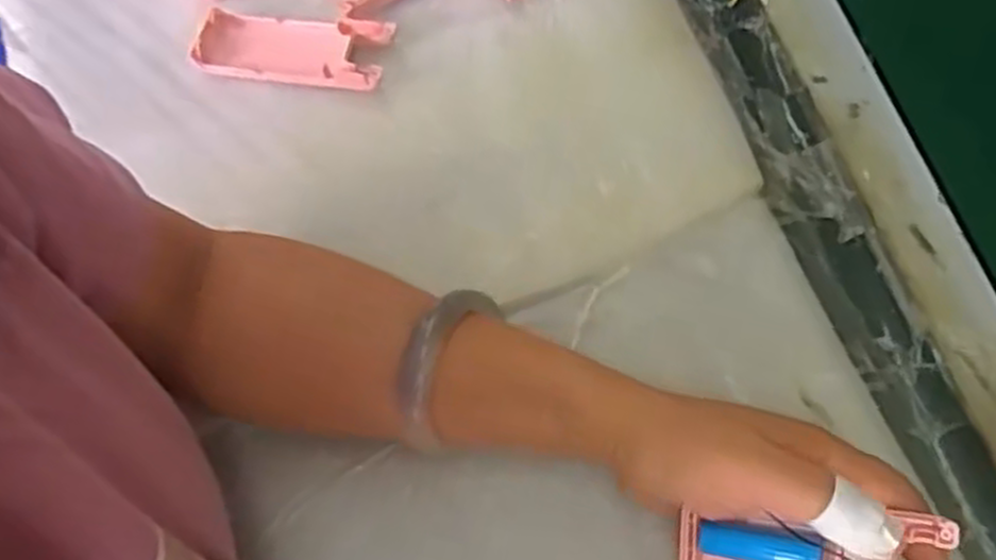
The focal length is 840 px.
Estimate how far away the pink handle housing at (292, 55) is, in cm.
45.7
